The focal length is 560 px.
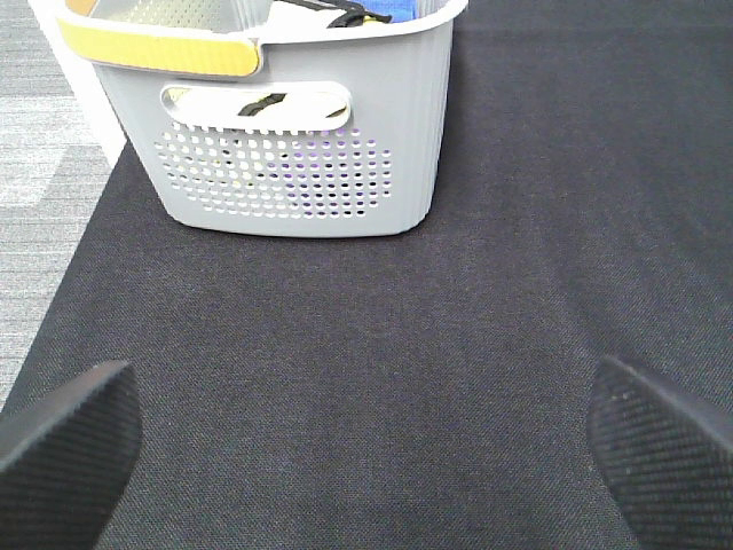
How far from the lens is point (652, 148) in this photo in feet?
1.552

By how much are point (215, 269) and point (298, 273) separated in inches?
2.42

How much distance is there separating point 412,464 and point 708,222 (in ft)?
0.930

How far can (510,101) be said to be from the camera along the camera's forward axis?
0.524 m

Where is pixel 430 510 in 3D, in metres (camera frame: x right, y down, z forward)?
(0.035, 0.140, 0.306)

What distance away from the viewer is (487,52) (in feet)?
1.890

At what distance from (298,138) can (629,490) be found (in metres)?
0.282

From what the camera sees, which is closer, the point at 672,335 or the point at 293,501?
the point at 293,501

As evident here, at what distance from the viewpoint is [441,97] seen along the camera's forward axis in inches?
13.79

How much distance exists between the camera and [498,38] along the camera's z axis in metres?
0.591

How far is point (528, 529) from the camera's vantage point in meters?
0.298

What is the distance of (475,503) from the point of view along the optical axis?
30.7 cm

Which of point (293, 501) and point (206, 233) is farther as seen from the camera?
point (206, 233)

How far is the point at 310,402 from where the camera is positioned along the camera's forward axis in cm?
34.6

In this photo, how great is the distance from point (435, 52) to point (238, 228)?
19.9cm

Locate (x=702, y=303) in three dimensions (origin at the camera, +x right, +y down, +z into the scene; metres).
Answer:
(0.223, 0.035, 0.377)

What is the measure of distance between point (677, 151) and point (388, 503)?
0.364 metres

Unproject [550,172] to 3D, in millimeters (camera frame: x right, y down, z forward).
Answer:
(151, -63, 462)

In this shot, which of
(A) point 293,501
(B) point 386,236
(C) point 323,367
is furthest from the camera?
(B) point 386,236

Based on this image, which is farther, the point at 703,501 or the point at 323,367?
the point at 323,367

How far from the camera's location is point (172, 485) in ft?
1.054

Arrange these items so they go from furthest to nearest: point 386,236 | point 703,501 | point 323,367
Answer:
point 386,236 > point 323,367 > point 703,501

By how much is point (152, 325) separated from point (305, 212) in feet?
0.425
